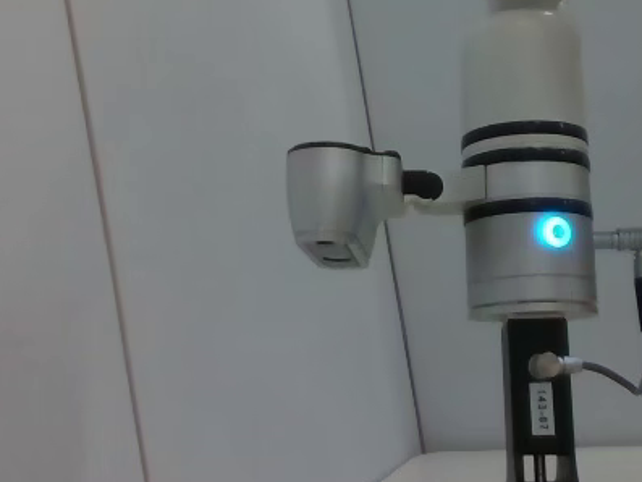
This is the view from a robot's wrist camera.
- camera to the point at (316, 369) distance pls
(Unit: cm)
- The camera is 80.4 cm from the point at (316, 369).
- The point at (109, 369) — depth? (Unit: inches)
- About 23.6 in.
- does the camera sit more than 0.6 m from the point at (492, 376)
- yes
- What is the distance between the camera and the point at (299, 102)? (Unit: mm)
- Approximately 837 mm.
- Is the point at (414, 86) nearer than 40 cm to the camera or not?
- no
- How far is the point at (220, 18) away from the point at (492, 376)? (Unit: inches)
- About 15.9 in apart.
